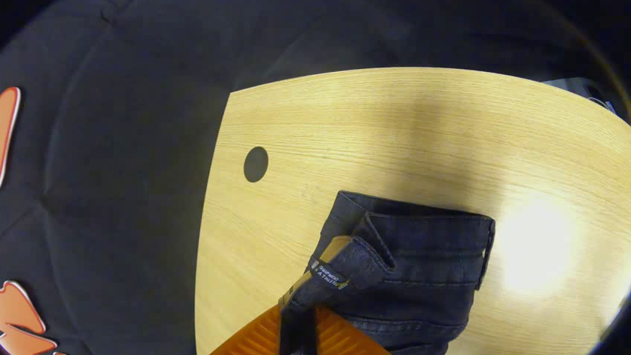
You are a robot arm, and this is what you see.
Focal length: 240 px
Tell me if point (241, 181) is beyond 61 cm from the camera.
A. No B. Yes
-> A
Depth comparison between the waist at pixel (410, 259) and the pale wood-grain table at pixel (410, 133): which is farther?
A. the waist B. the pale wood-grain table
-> B
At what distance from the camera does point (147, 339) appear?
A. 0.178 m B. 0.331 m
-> B
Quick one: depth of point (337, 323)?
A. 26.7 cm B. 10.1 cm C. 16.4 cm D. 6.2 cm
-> B
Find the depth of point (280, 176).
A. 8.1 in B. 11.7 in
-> B
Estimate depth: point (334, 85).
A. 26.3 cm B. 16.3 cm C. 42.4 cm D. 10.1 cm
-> A
